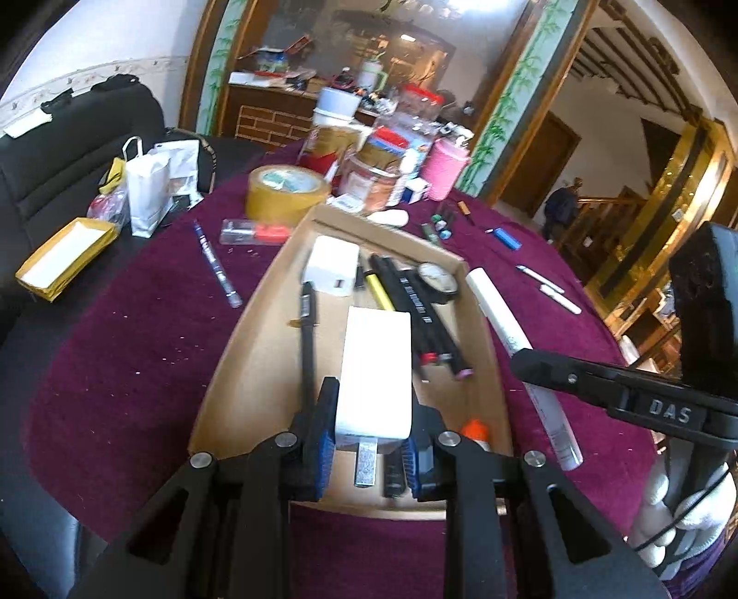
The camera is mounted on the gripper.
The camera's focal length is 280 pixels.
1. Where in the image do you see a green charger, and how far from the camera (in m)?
The camera can't see the green charger from here.
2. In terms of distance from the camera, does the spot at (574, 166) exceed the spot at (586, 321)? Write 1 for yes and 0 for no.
1
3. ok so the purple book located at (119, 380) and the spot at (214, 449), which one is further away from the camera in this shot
I can't tell, because I don't see any purple book.
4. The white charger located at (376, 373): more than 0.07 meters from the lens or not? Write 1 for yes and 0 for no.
1
